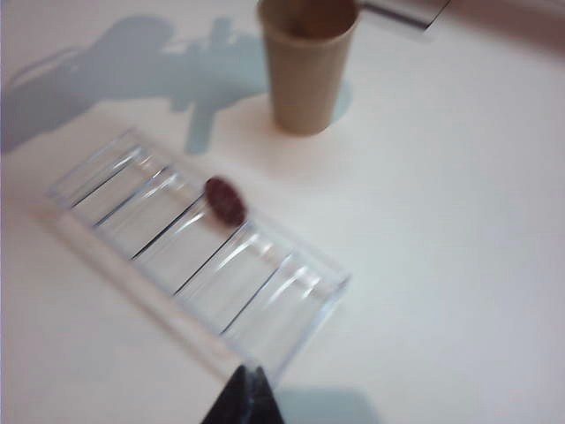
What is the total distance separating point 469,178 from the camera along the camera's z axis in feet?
1.012

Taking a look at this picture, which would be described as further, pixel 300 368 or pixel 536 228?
pixel 536 228

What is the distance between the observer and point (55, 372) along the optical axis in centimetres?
23.5

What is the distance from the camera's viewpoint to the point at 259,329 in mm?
246

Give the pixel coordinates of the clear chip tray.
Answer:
(291, 305)

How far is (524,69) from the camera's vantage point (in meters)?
0.375

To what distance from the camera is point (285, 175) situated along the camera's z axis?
31.3cm

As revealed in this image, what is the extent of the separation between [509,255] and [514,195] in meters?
0.052

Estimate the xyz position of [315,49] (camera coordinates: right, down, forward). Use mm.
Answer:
(18, -105, 263)

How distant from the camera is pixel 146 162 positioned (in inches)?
12.68

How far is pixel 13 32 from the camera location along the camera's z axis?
427mm

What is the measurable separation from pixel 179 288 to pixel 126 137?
15.0 cm

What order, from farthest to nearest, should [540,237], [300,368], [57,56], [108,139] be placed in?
[57,56] > [108,139] > [540,237] > [300,368]

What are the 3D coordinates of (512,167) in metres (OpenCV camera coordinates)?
(0.175, -0.034, 0.314)

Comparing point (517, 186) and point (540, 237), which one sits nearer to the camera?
point (540, 237)

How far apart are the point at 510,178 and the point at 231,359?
0.242 metres

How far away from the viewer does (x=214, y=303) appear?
0.840ft

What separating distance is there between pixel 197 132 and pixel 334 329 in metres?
0.198
